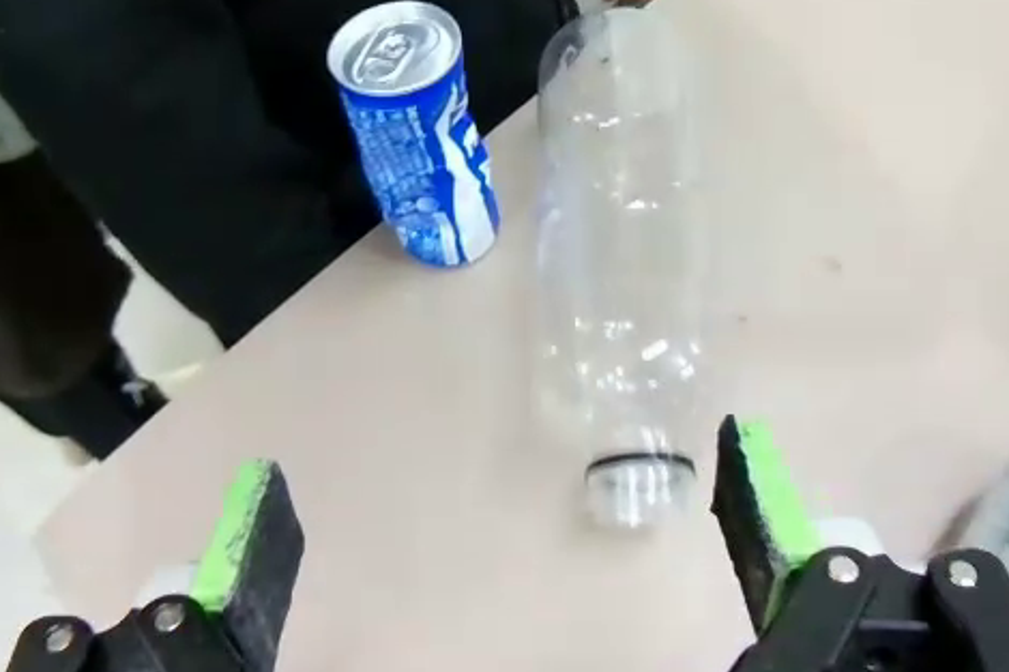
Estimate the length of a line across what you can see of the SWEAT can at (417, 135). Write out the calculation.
True size ≈ 4.9 cm
Endpoints: (360, 148), (473, 123)
Size in the image = sqrt((473 - 360)^2 + (148 - 123)^2) = 116 px
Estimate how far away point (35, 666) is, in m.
0.081
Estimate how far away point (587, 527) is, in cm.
30.4
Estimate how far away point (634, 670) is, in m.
0.268
